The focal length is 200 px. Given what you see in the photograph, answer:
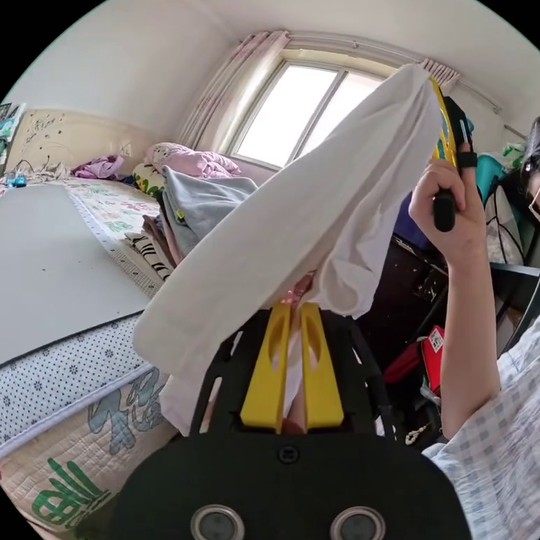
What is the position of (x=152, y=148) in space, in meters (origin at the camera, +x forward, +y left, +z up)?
(1.439, 1.067, 1.106)

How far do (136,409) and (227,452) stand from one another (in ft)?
0.918

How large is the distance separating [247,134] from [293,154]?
67.0 cm

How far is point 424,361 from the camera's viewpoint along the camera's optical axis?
1.858 feet

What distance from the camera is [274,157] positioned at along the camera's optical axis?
1.935 m

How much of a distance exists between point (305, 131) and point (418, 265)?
171.3 cm

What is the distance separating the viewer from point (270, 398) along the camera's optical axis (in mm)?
61

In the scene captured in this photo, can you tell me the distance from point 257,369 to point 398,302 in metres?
1.107

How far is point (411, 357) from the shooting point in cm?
68.6

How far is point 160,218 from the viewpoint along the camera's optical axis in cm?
57.2

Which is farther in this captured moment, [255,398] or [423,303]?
[423,303]

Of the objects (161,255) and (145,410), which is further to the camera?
(161,255)

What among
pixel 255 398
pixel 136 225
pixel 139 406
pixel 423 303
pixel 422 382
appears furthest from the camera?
pixel 423 303

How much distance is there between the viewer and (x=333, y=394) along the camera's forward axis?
60 millimetres

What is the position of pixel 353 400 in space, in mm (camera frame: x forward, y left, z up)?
(56, -29, -46)

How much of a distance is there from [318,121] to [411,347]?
7.029 ft

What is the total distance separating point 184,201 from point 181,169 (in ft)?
3.565

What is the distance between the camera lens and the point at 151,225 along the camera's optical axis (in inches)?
21.65

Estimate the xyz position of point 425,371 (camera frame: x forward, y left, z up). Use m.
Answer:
(0.526, -0.583, -0.369)

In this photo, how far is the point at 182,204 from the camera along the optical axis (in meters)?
0.466

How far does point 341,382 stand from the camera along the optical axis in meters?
0.064

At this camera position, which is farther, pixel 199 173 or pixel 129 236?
pixel 199 173

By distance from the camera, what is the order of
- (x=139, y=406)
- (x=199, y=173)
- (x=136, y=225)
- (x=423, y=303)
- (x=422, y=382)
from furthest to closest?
(x=199, y=173) > (x=423, y=303) > (x=136, y=225) > (x=422, y=382) > (x=139, y=406)
